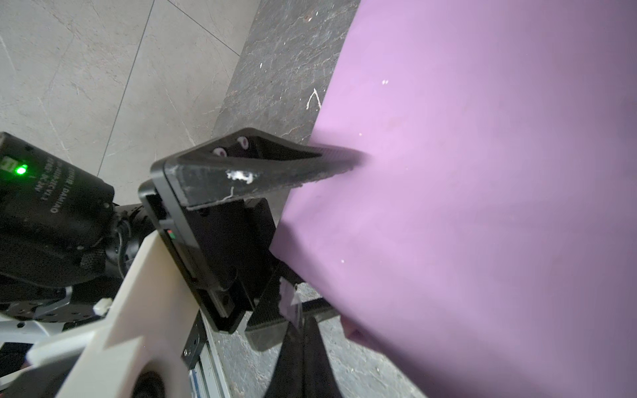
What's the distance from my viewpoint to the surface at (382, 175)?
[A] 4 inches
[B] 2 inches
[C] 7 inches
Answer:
[A]
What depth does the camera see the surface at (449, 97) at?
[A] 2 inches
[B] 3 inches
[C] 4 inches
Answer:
[B]
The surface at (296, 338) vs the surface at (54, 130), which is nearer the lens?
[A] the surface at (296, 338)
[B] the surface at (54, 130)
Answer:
[A]
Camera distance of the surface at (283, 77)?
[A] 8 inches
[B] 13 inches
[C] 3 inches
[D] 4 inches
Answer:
[B]
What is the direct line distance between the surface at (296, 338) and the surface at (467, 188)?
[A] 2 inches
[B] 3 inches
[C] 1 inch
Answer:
[B]
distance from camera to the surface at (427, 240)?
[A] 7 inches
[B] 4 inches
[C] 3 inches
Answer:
[C]
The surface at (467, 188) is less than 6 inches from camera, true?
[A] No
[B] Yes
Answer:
[B]
